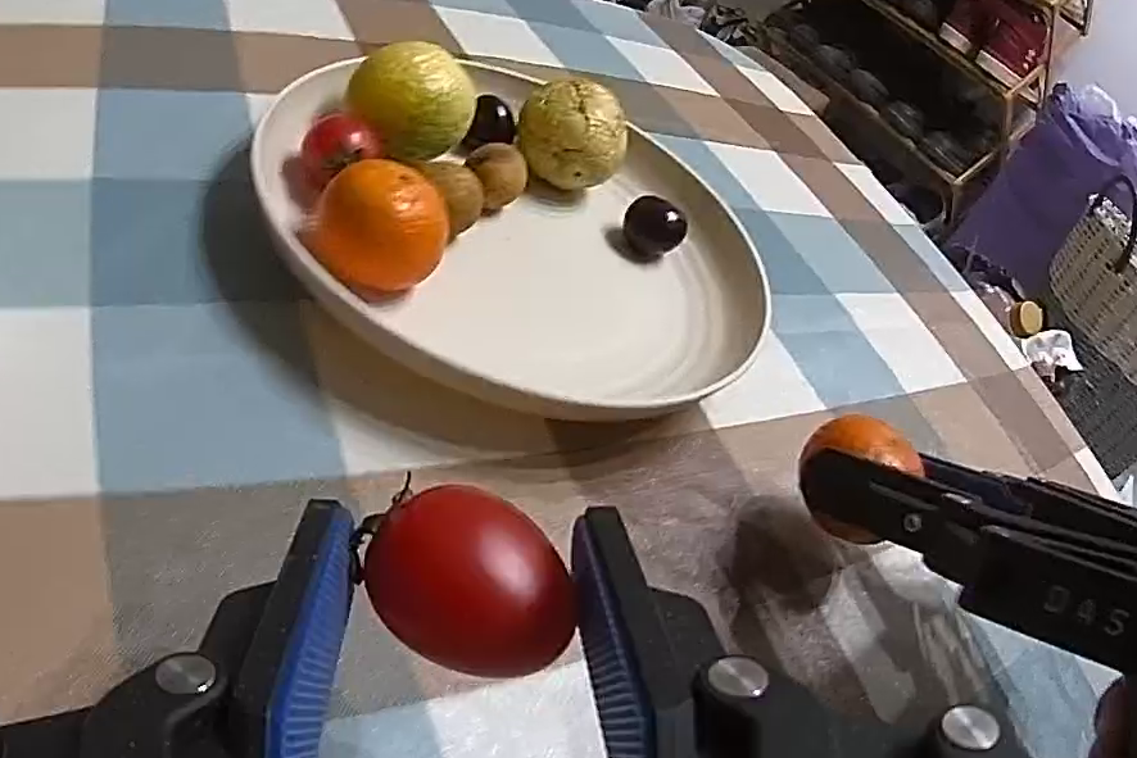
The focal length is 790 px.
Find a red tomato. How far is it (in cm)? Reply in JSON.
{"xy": [471, 600], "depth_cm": 10.9}
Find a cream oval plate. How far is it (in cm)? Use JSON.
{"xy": [612, 350], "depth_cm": 27.1}
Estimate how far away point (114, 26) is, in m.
0.337
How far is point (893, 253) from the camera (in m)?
0.428
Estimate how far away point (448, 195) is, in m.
0.268
